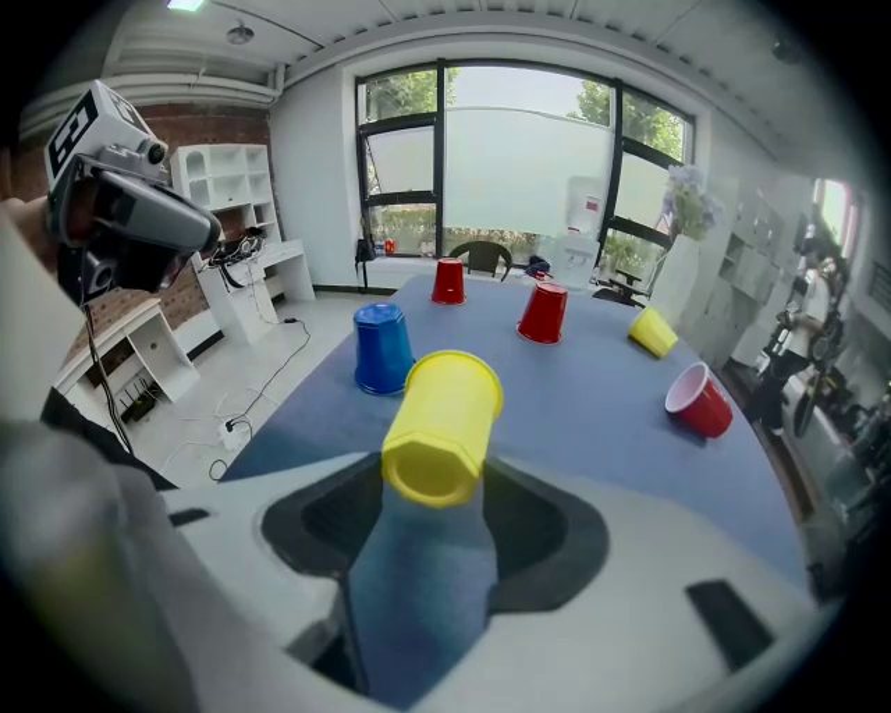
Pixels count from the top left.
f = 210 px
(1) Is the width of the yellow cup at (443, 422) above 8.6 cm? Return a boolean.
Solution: false
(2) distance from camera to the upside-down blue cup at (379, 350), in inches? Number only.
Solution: 7.6
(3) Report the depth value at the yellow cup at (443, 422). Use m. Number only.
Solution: 0.095
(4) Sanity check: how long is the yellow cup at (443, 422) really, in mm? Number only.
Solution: 84
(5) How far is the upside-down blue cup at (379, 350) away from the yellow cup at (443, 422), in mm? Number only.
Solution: 118
